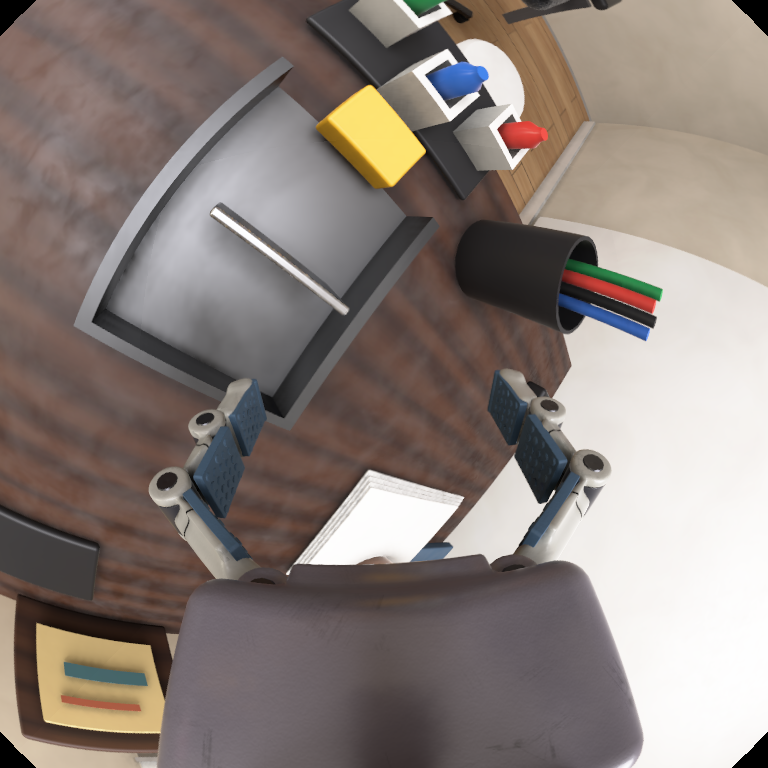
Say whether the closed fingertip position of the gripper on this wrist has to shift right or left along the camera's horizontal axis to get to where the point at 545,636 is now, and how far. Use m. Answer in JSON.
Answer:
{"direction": "right", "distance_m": 0.028}

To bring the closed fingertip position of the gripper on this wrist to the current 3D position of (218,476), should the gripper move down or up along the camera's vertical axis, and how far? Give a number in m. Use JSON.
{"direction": "down", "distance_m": 0.027}

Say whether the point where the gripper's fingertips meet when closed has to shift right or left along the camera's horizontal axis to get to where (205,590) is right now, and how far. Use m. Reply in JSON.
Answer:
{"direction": "left", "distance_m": 0.028}

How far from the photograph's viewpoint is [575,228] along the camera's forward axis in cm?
107.7

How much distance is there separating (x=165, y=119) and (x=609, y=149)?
7.323ft

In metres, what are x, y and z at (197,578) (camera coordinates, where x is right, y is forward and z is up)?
(-0.252, 0.311, -0.263)

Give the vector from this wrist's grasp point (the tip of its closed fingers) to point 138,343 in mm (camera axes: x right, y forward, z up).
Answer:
(-156, 18, 31)

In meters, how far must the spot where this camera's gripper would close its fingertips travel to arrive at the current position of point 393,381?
0.210

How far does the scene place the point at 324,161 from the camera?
0.196 metres

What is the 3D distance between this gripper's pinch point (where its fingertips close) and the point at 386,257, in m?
0.151

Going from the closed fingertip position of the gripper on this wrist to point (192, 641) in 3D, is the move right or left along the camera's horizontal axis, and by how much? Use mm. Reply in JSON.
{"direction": "left", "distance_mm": 27}

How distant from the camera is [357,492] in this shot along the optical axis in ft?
1.255

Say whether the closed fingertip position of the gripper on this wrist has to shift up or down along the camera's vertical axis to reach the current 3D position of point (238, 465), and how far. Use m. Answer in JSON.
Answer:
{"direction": "down", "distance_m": 0.026}

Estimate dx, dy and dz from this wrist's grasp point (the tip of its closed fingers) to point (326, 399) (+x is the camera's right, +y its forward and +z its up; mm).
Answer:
(-55, 170, -11)

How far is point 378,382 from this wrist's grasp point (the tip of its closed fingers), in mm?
198

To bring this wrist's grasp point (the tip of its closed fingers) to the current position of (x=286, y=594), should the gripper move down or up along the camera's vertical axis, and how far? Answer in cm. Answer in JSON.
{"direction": "down", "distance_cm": 3.1}

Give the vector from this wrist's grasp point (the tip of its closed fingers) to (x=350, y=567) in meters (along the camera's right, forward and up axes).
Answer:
(-0.003, -0.089, -0.030)

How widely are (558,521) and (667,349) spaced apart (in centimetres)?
106.9

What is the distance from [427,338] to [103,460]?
361 mm

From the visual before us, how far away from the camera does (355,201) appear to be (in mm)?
226
